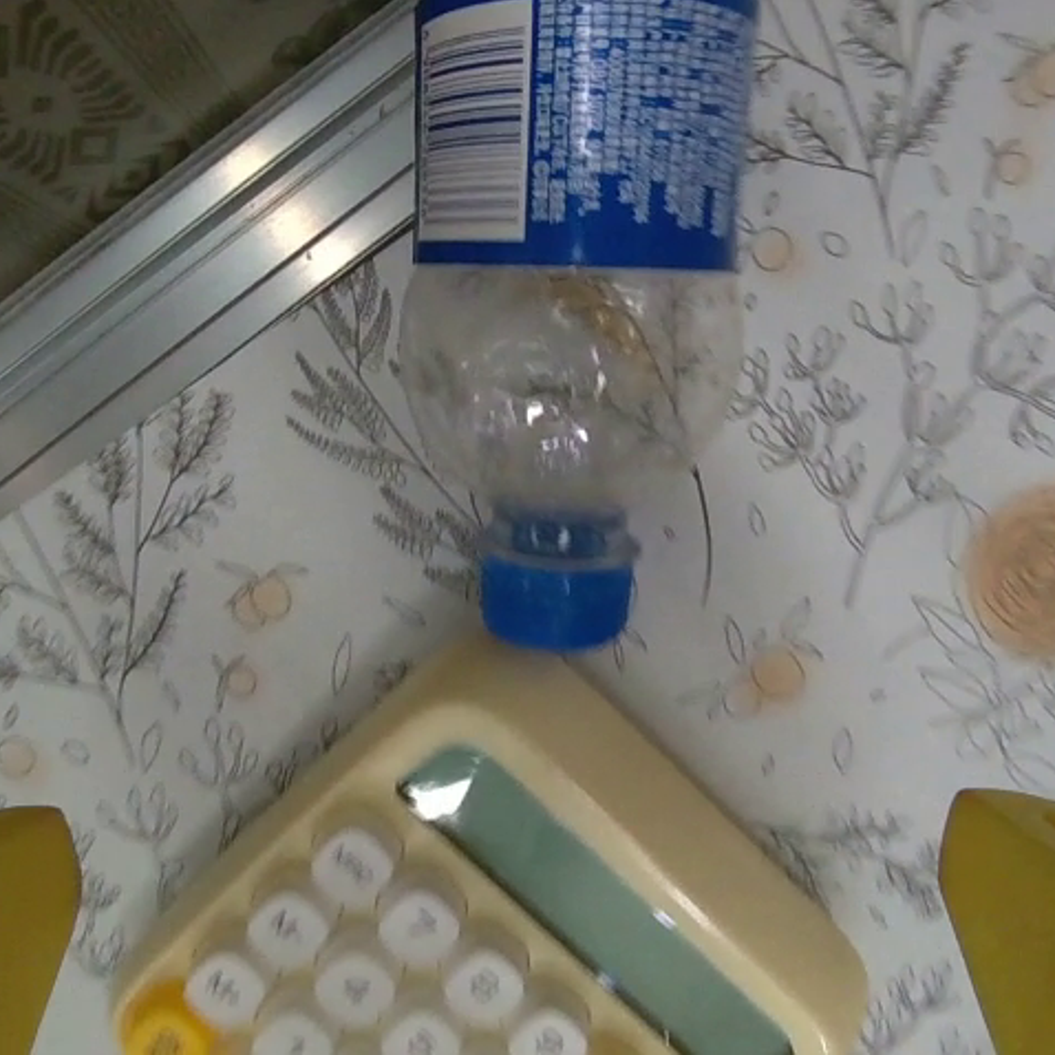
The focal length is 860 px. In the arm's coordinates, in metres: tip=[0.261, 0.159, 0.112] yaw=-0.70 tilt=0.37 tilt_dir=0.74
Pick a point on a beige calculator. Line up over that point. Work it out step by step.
Beige calculator: at (625, 910)
Spot straight below the gripper: (479, 666)
Gap right in the picture ≈ 0.030 m
Gap up in the picture ≈ -0.052 m
Picture right, in the arm's axes = (cos(yaw), sin(yaw)) = (cos(-0.70), sin(-0.70)) = (0.765, -0.644)
Picture up, in the arm's axes = (-sin(yaw), cos(yaw)) = (0.644, 0.765)
Move = gap right × picture right + gap up × picture up = 0.030 × (0.765, -0.644) + (-0.052) × (0.644, 0.765) = (-0.011, -0.059) m
Target = tip + move = (0.261, 0.159) + (-0.011, -0.059) = (0.250, 0.100) m
Distance to move = √((-0.011)² + (-0.059)²) = 0.060 m
Already lined up (within 0.02 m)? 0.060 ≥ 0.02, so no
